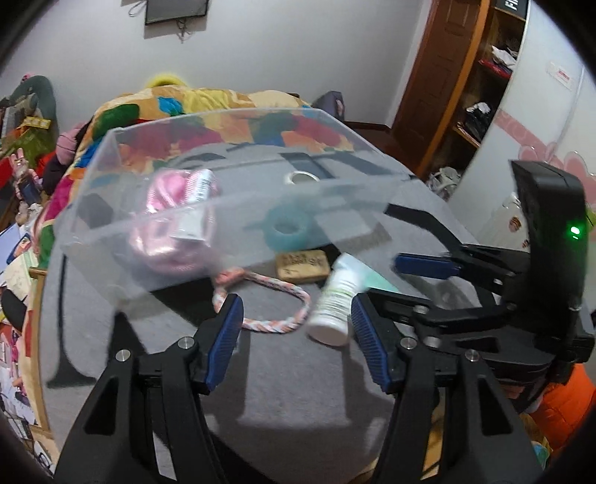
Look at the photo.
For this image, determine the depth of the pill bottle seen at 333,302. (in centimetres) Leave out the unit.
13.6
Checking: how far is point 330,265 from my camera right now in centimetres? Leave out the unit.
18.9
how about point 133,143, is it farther than 10 centimetres from the camera
(yes/no)
yes
does point 340,166 exceed 20 centimetres in distance from the camera
(yes/no)
yes
Can you estimate how far point 340,166 is from the pill bottle seen at 333,302 in centimetres? Leave out the unit.
17.5
Taking point 219,97 as the closer one, how much farther is point 448,153 in centimetres? Leave out the unit.
58.1
Give the depth of point 304,197 relative to the camera. (in centimetres) Leave out the unit.
14.2
Find the distance between point 264,124 and the camera. (in centimetres) Leave out the unit.
24.2
